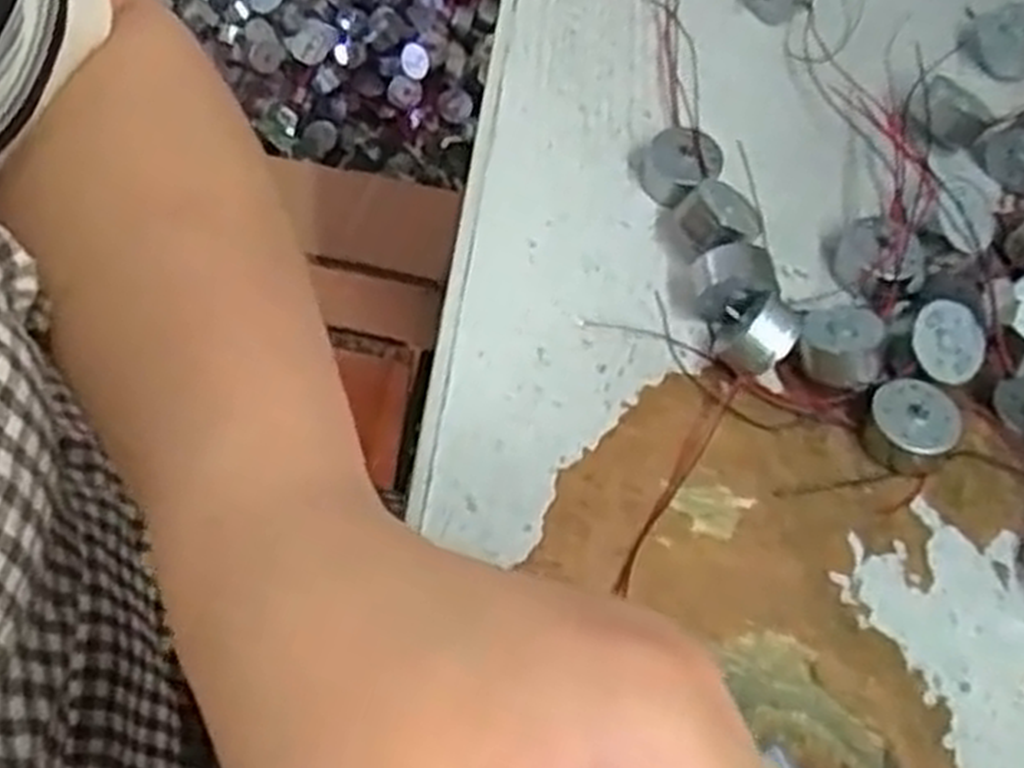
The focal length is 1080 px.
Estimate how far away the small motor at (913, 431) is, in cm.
29.8
